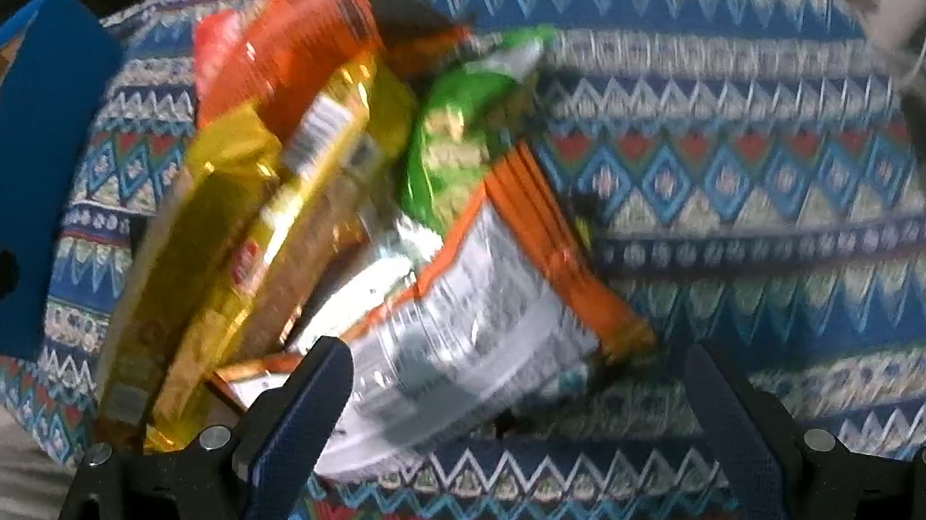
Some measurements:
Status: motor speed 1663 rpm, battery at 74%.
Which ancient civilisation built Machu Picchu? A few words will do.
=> The Inca civilisation
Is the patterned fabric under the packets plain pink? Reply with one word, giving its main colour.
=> Blue
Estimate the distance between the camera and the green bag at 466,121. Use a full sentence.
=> Seen from the camera, the green bag at 466,121 lies at a depth of 20.0 cm.
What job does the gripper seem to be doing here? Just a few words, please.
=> Picking up snack packets
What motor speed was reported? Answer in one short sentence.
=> The reported motor speed was 1663 rpm.
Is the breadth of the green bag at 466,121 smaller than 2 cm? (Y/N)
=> N
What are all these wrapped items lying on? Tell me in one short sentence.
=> They are lying on fabric with a colourful geometric pattern.
